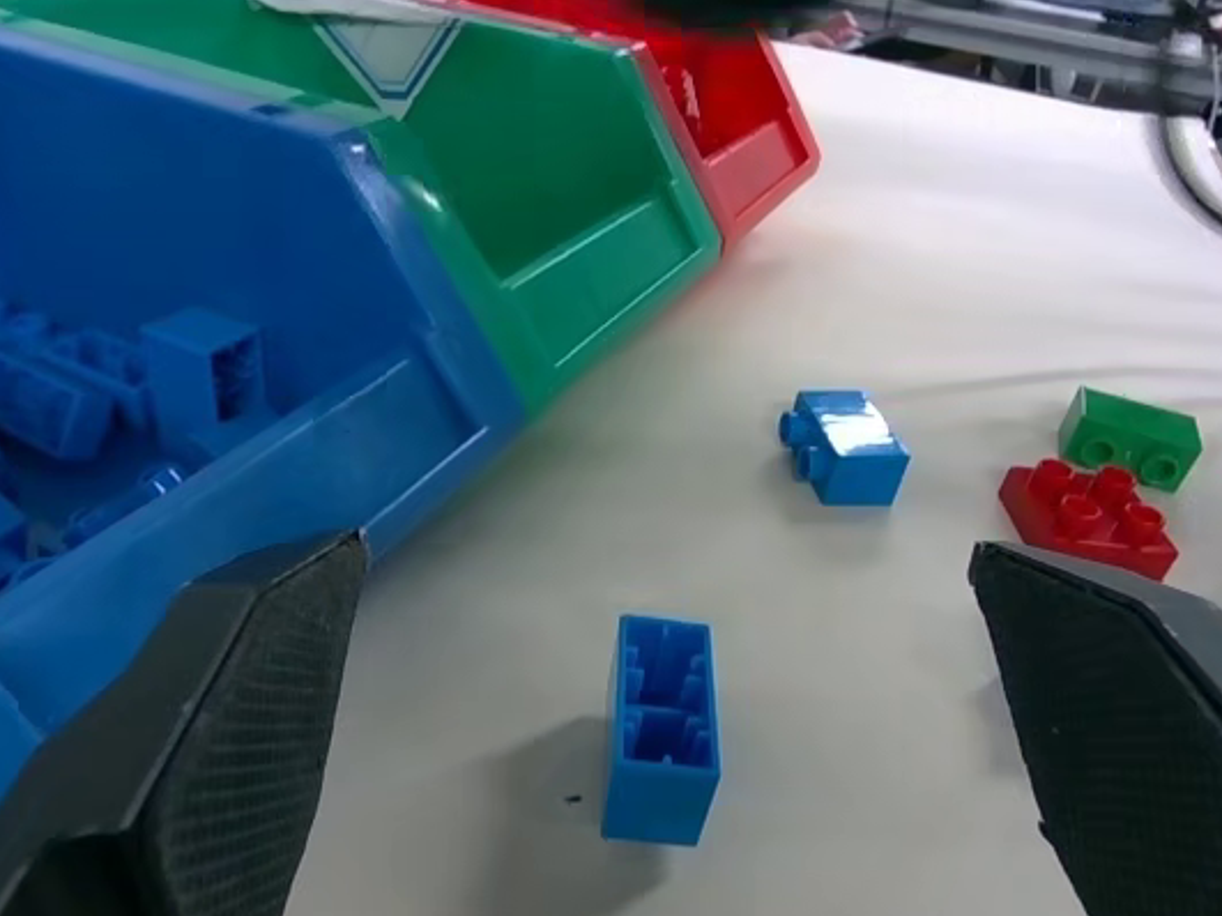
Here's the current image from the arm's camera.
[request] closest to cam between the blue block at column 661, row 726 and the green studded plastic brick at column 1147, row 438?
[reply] The blue block, it seems.
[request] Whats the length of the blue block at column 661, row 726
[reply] Probably 4 centimeters.
